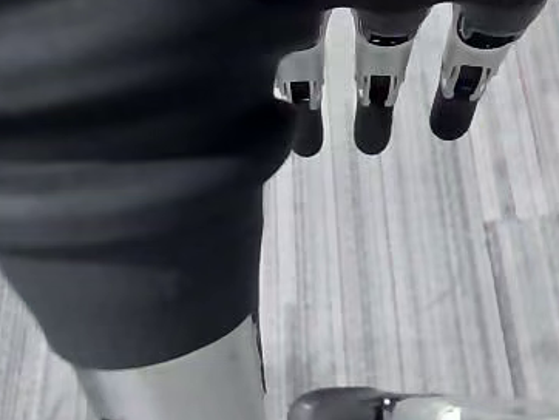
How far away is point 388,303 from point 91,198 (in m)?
0.554

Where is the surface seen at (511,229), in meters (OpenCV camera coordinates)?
(0.297, 0.024, 0.566)

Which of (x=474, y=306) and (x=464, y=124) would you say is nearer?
(x=464, y=124)

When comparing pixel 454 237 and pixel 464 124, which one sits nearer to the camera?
pixel 464 124

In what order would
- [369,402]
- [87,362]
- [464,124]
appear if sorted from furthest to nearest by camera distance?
1. [369,402]
2. [464,124]
3. [87,362]

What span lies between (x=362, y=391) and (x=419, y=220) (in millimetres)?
233

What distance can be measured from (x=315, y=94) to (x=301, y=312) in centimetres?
46.1

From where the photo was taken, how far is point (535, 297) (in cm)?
53.0

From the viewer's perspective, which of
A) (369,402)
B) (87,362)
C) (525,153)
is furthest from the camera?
(525,153)

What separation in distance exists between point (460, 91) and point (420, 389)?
0.451 m

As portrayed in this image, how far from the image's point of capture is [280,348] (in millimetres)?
574

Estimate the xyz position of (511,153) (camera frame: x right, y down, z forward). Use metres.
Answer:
(0.315, -0.077, 0.607)

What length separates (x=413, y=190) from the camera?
615 mm

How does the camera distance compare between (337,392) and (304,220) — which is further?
(304,220)

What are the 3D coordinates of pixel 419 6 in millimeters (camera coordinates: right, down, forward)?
(25, -35, 82)

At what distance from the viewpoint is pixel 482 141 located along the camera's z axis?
622mm

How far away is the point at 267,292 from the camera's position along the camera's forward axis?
0.606 m

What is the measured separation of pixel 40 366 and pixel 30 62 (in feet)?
2.255

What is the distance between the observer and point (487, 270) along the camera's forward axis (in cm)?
55.3

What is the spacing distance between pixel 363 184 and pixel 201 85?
1.973 ft

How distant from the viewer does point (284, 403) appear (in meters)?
0.547

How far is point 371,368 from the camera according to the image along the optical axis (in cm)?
53.8

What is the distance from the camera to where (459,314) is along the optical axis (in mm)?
539
